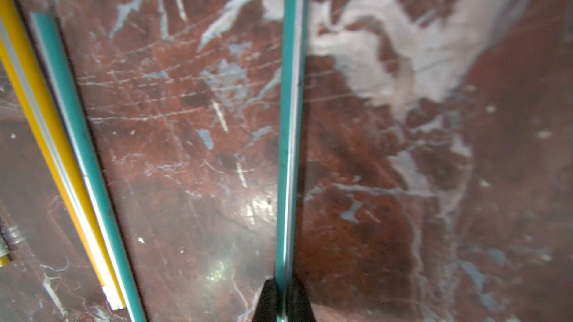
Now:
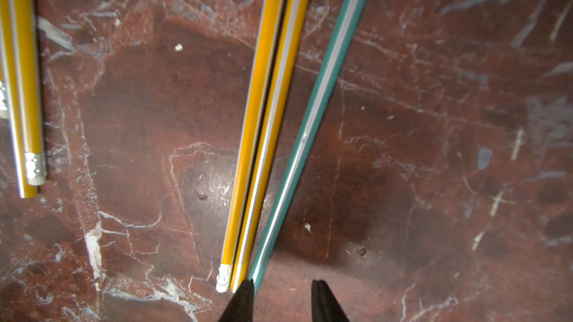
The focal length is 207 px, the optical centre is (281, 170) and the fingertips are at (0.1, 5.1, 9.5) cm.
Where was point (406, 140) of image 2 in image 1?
[152, 146]
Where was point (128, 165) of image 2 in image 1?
[35, 226]
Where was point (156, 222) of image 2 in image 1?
[68, 264]
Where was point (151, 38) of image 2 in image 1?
out of view
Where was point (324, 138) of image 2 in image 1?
[109, 166]
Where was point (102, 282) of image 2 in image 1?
[68, 317]
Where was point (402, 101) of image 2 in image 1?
[130, 116]
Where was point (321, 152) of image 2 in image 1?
[114, 177]
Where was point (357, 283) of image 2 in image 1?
[199, 279]
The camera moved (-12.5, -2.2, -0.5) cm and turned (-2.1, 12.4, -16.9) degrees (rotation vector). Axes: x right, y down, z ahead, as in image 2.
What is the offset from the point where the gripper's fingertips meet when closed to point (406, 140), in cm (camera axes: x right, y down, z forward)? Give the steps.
In image 1: (152, 146)
Lens distortion: small
With the camera's turn undone = (152, 146) rotated by (2.1, -12.4, 16.9) degrees = (95, 82)
Disparity in x = 95 - 406 = -311 px
Pixels from centre = 95 - 281 = -186 px
Depth = (focal length × move right - pixels from centre × move ahead) / disparity = (207 × (-12.5) - (-186) × (-0.5)) / (-311) = (-2587.5 - 93) / (-311) = -2680.5 / (-311) = 8.6 cm
Right of the camera = (x - centre x) × depth / focal length = (406 - 281) × 8.6 / 207 = 5.2 cm
Down from the camera = (y - centre y) × depth / focal length = (140 - 170) × 8.6 / 207 = -1.2 cm
From the fingertips = (right, down, depth) - fingertips = (5.2, -1.2, 8.6) - (0.1, 5.1, 9.5) = (5.1, -6.3, -0.9) cm
Would the fingertips close on that exact spot? no
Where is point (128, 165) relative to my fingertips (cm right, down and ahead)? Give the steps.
In image 1: (35, 226)
Lens distortion: small
With the camera's turn undone = (35, 226) rotated by (2.1, -12.4, 16.9) degrees = (-120, 128)
Disparity in x = -120 - 128 = -248 px
Pixels from centre = -120 - 281 = -401 px
Depth = (focal length × move right - pixels from centre × move ahead) / disparity = (207 × (-12.5) - (-401) × (-0.5)) / (-248) = (-2587.5 - 200.5) / (-248) = -2788 / (-248) = 11.2 cm
Right of the camera = (x - centre x) × depth / focal length = (128 - 281) × 11.2 / 207 = -8.3 cm
Down from the camera = (y - centre y) × depth / focal length = (165 - 170) × 11.2 / 207 = -0.3 cm
From the fingertips = (right, down, depth) - fingertips = (-8.3, -0.3, 11.2) - (0.1, 5.1, 9.5) = (-8.4, -5.4, 1.7) cm
Would the fingertips close on that exact spot? no
